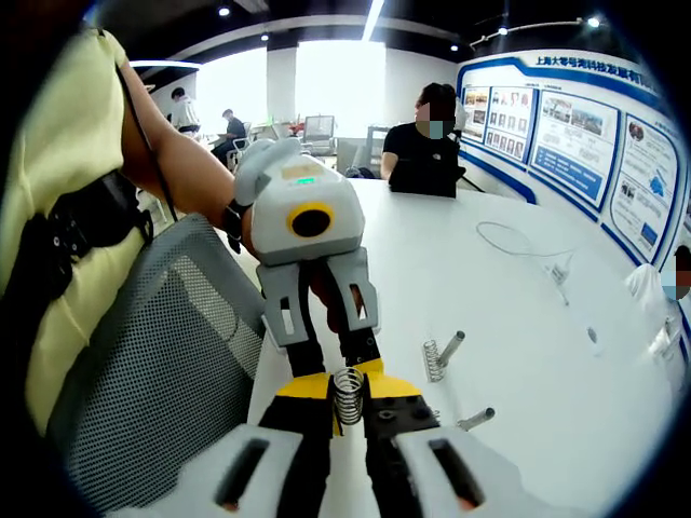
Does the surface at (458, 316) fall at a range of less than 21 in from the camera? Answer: yes
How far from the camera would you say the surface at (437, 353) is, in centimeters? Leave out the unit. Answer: 24.9
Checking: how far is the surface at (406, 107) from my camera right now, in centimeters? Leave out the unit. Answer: 350.6
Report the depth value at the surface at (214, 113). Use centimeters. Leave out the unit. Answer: 324.7
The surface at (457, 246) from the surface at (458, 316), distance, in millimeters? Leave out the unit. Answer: 200
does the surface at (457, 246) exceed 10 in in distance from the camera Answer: yes
